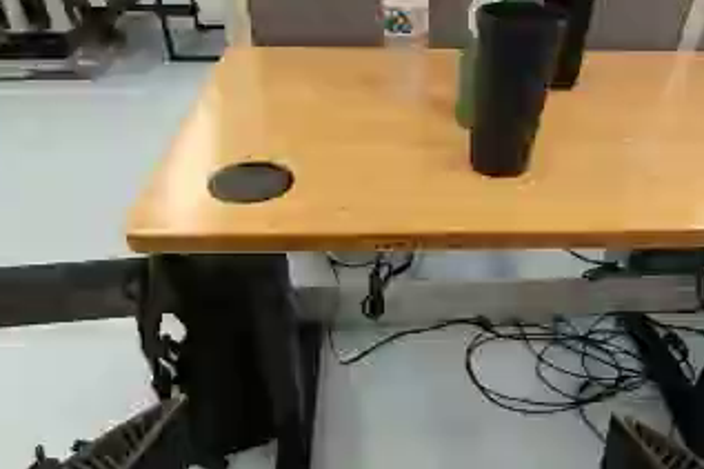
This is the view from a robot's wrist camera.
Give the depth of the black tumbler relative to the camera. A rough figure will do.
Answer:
roughly 512 millimetres
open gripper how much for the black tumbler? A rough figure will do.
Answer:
roughly 74 millimetres
